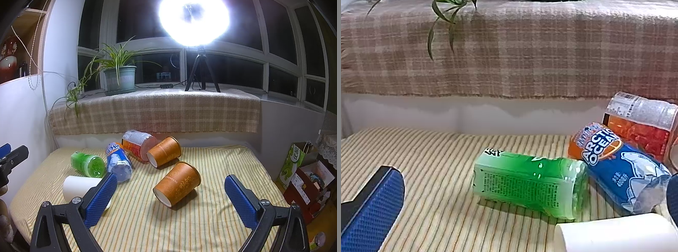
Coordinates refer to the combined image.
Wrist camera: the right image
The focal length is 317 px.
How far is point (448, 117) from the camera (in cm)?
50.2
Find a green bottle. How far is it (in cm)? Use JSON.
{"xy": [529, 183], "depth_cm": 31.5}
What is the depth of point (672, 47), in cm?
43.4
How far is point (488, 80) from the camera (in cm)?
47.2
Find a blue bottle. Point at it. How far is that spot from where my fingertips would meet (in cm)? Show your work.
Where the fingertips would meet: at (531, 165), depth ≈ 13.1 cm
Blue bottle: at (627, 176), depth ≈ 31.3 cm
Ahead = object depth - fingertip depth = 31.3 - 13.1 = 18.2 cm
Right of the fingertips ≈ 10.0 cm
Down from the fingertips ≈ 6.3 cm
Total distance = √(ahead² + right² + down²) = √(18.2² + 10.0² + 6.3²) = 21.7 cm
